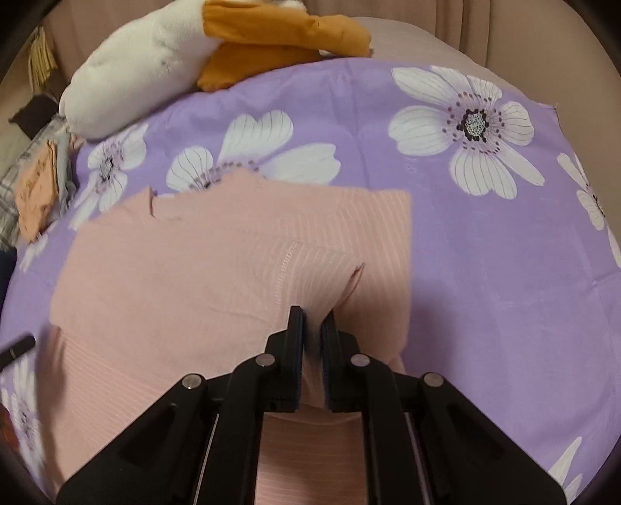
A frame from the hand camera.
1. What's the distance between the purple flowered sheet @ (x=485, y=272) and the pale pink ribbed garment @ (x=193, y=272)?
Straight line: 219 mm.
2. need distance the surface at (x=262, y=333) to the surface at (x=289, y=448)
It's about 68 mm.
3. In this picture, how far from the camera is the purple flowered sheet @ (x=485, y=272)?
The purple flowered sheet @ (x=485, y=272) sits about 139 mm away.
4. please estimate depth for the pale pink ribbed garment @ (x=193, y=272)
168 mm, roughly.
5. Work out how far the surface at (x=294, y=138) is from the camera's viewpoint.
About 244 mm from the camera.
6. Depth-wise, the surface at (x=262, y=333) or the surface at (x=286, y=367): which comes first?
The surface at (x=286, y=367), it seems.
7. From the surface at (x=221, y=333), how far is the surface at (x=294, y=138)?
Best guess: 213 mm.
8. Guess how far the surface at (x=347, y=292) is from the lens.
It's roughly 125 mm from the lens.
